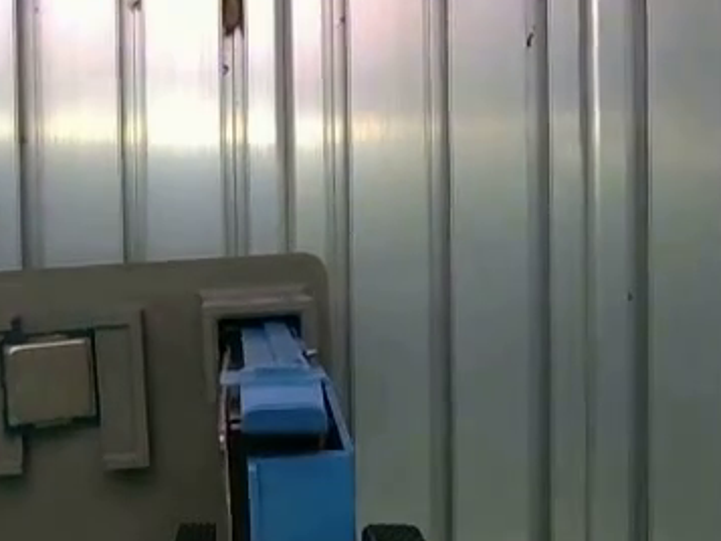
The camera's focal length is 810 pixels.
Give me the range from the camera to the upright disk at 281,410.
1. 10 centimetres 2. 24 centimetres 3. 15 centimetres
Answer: 3
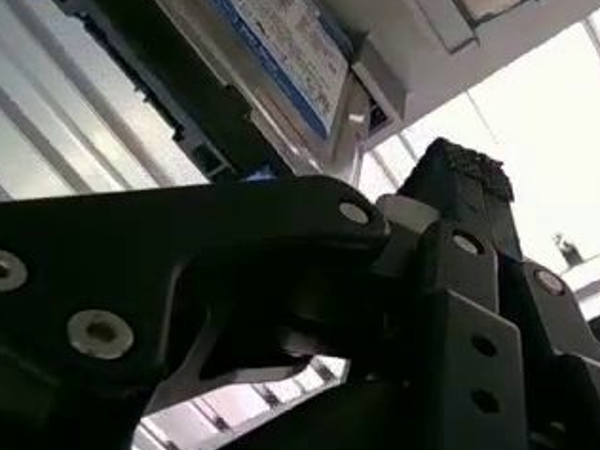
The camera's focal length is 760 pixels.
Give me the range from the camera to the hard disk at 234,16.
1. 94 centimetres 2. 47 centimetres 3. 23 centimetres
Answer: 3
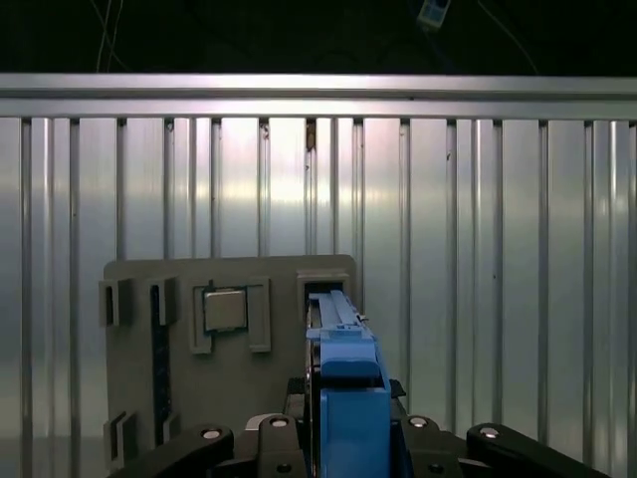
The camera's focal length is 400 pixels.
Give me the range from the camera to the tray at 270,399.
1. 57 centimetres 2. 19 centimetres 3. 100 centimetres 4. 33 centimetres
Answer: 4
